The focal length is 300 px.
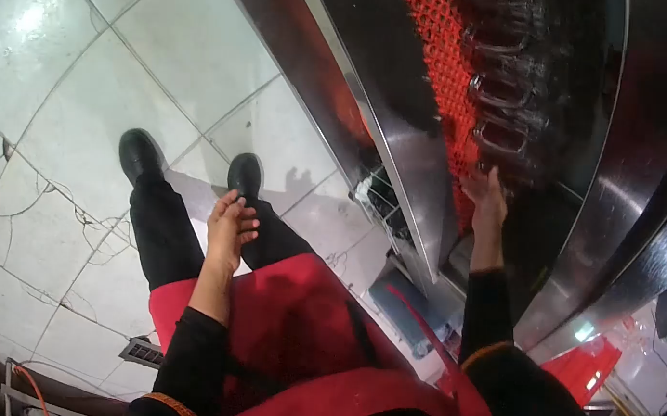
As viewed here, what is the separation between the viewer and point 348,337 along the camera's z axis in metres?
0.45

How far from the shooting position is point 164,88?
59.9 cm

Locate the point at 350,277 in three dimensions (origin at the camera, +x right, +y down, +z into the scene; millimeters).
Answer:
(83, 340, 1434)

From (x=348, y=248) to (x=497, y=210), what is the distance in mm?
923

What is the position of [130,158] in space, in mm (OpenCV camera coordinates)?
(-500, -129, 601)

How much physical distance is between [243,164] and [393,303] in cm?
128.8

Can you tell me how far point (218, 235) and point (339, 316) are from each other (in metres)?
0.23

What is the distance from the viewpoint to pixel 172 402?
0.21 meters

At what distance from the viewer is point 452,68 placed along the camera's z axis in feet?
1.33

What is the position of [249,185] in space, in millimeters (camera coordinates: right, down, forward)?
(-245, -66, 849)

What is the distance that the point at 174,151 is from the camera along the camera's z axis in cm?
69.5

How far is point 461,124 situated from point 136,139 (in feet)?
2.35

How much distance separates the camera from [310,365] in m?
0.43

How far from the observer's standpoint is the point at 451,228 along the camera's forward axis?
678 mm

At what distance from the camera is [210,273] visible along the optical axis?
14.85 inches

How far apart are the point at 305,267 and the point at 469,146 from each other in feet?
1.26

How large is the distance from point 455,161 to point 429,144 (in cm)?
9.5

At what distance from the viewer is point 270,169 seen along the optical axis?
2.897 ft
